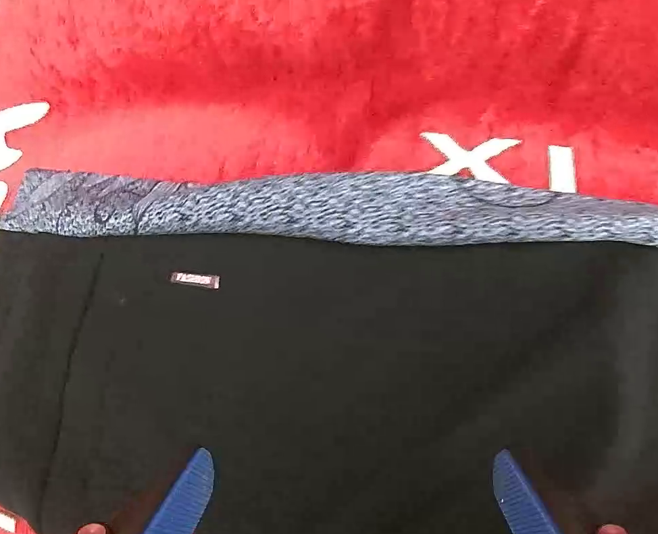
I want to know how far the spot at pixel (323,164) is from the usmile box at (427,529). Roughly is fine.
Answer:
no usmile box in this image
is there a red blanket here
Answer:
yes
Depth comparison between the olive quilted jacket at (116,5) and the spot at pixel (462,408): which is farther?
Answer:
not visible
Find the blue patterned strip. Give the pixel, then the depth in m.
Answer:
(348,210), 0.17 meters
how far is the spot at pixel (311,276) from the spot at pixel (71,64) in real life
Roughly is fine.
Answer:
0.25 meters
